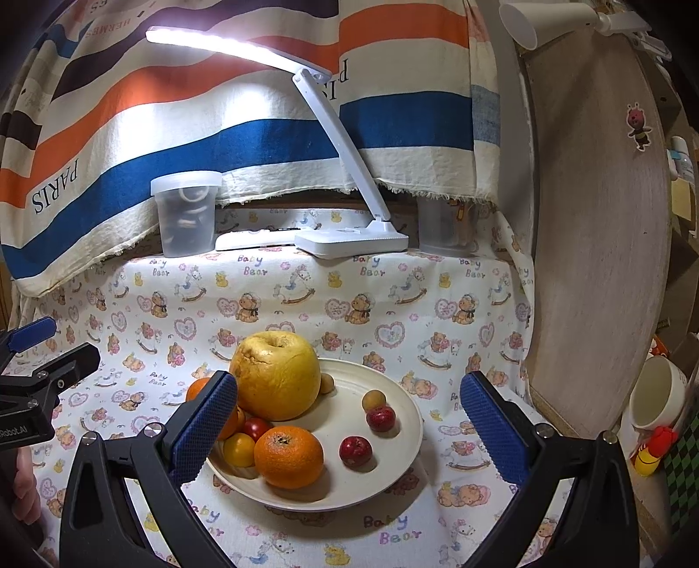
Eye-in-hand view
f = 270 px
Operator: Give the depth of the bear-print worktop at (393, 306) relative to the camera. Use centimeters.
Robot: roughly 31.3 centimeters
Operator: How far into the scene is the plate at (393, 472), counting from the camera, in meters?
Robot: roughly 0.163 meters
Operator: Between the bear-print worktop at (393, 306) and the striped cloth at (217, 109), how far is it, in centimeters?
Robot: roughly 36.8 centimeters
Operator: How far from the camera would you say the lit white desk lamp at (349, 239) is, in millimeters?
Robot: roughly 288 millimeters
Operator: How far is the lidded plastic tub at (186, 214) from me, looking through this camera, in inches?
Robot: roughly 11.0 inches
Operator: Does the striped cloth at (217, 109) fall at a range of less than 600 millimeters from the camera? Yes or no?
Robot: yes
